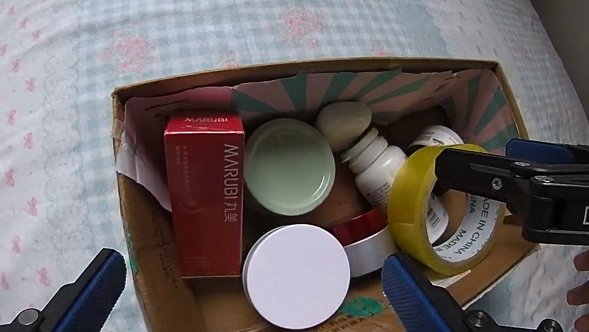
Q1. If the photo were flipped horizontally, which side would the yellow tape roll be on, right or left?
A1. left

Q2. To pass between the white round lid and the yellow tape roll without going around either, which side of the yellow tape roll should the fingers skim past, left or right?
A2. left

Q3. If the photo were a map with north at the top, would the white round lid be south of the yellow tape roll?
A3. yes

